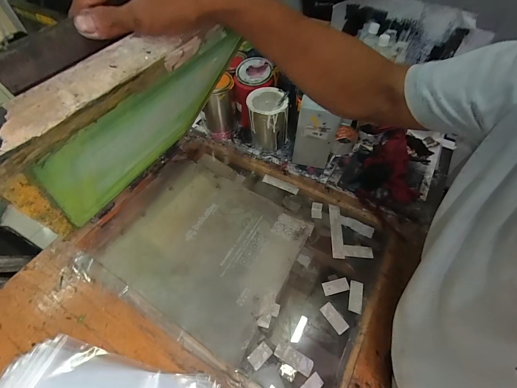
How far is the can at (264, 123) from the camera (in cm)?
75.8
